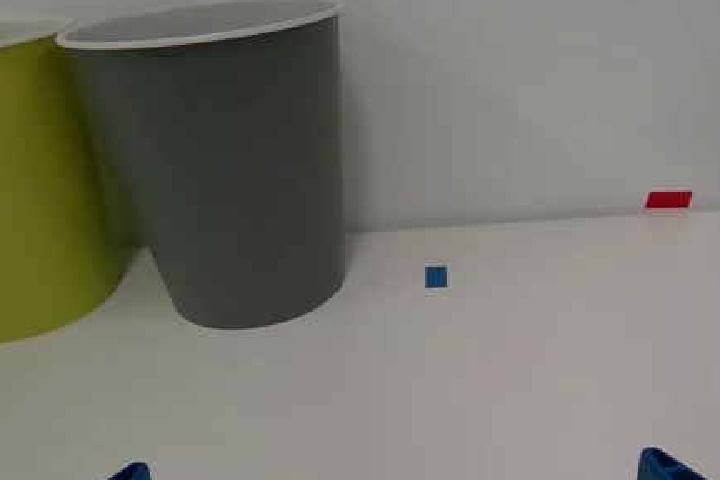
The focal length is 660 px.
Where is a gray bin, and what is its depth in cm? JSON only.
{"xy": [230, 145], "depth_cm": 44.1}
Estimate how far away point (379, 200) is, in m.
0.666
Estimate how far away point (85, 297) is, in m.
0.566
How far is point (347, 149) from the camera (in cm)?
63.8
